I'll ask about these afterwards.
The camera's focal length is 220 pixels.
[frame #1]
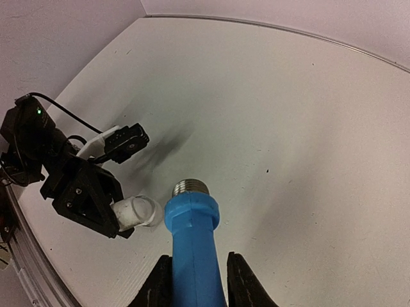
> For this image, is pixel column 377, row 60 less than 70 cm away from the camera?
Yes
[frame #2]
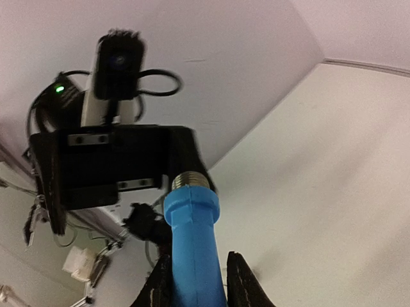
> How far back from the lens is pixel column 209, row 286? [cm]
6.6 cm
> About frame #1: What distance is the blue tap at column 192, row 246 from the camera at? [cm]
8.0 cm
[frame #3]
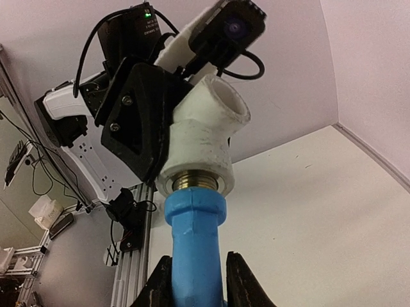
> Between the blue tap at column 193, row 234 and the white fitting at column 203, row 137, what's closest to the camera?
The blue tap
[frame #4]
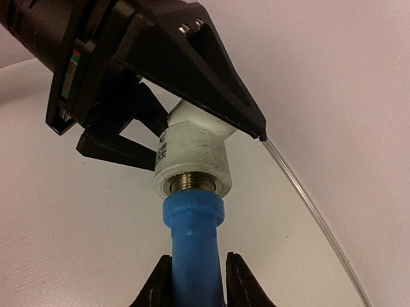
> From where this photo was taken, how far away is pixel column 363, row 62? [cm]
30.5 cm
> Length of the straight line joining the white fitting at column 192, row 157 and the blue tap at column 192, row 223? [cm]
2.8 cm
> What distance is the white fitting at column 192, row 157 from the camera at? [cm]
9.4 cm
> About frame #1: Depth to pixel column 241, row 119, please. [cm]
35.8 cm
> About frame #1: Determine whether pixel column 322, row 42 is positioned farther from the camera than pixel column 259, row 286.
Yes
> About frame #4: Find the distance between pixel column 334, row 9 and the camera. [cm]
30.3 cm
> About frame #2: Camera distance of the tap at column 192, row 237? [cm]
8.0 cm
